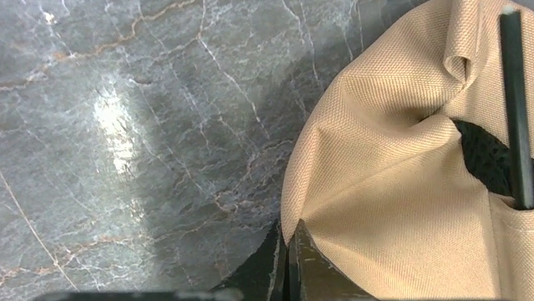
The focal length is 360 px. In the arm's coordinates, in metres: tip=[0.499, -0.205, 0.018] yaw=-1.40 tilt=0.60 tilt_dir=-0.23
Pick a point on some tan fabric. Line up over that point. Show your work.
Tan fabric: pixel (401, 205)
Where the gripper would land: (286, 221)
Offset right in the picture ≈ 0.040 m
Offset up in the picture ≈ 0.012 m
Picture right, in the arm's axes = (cos(yaw), sin(yaw)) = (cos(-1.40), sin(-1.40)) = (0.170, -0.985)
Picture up, in the arm's axes = (-sin(yaw), cos(yaw)) = (0.985, 0.170)
Move = offset right × picture right + offset up × picture up = 0.040 × (0.170, -0.985) + 0.012 × (0.985, 0.170) = (0.019, -0.037) m
Goal = tip + move = (0.499, -0.205) + (0.019, -0.037) = (0.518, -0.242) m
Length of the move = √(0.019² + (-0.037)²) = 0.042 m
Lined up to begin with (within 0.02 m)? 0.042 ≥ 0.02, so no
